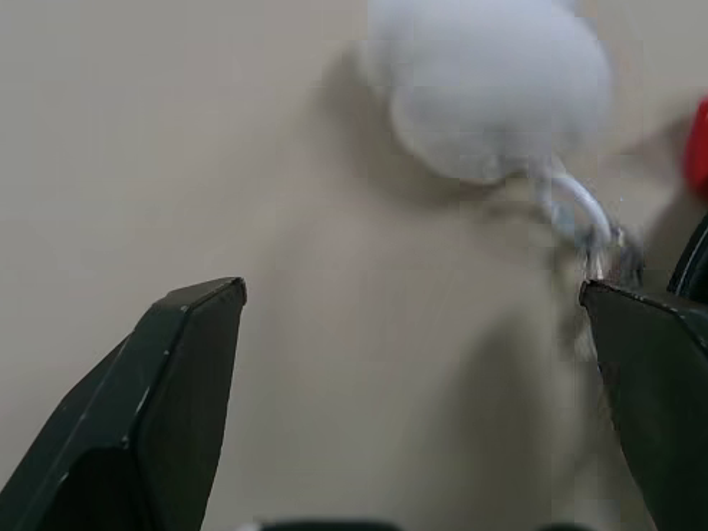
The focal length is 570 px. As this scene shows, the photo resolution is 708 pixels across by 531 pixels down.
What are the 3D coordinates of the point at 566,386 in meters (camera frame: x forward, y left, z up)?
(0.118, -0.045, -0.025)

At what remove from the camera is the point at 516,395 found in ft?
0.391

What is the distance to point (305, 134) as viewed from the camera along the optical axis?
0.521ft

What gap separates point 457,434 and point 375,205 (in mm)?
59

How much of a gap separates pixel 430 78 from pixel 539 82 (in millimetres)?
23

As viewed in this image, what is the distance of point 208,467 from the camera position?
0.078 meters

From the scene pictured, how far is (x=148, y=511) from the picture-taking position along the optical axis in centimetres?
6.3

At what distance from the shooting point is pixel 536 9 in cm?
11.5

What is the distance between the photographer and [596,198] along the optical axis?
128mm

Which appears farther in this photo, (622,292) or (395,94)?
(395,94)

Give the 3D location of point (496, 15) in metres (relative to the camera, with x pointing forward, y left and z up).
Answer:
(0.114, -0.029, 0.052)

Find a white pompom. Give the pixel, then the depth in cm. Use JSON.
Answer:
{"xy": [491, 46], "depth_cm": 11.4}

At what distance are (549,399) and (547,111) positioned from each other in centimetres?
6.1

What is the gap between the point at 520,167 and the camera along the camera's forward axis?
0.130m

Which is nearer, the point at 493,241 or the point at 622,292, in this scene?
the point at 622,292

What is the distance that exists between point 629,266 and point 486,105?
0.047 m

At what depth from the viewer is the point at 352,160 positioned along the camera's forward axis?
150 mm
